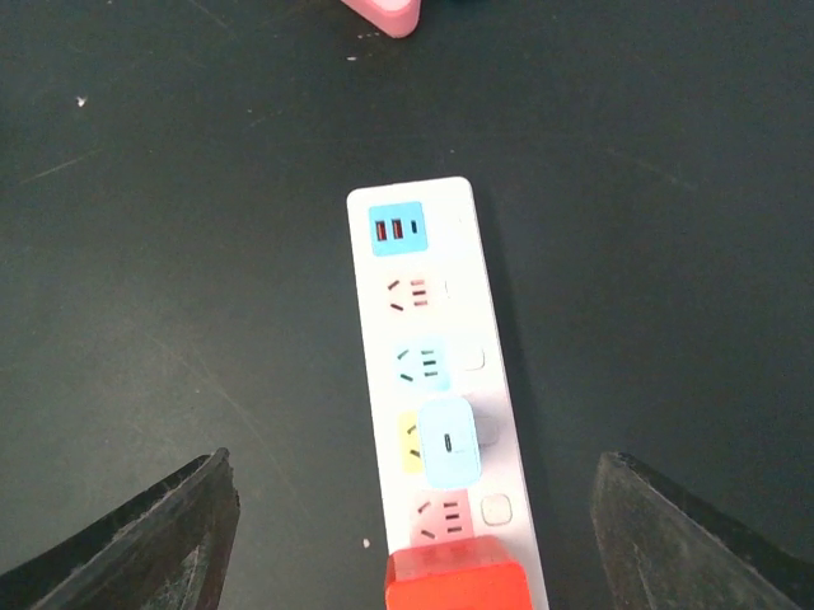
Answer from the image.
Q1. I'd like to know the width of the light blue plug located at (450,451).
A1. 26 mm.

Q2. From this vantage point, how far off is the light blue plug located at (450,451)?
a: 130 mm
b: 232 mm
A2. b

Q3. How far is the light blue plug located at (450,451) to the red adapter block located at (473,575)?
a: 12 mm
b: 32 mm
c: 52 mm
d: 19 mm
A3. c

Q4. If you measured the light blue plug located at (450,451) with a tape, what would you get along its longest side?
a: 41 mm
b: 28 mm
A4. a

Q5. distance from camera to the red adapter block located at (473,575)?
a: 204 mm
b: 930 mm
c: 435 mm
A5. a

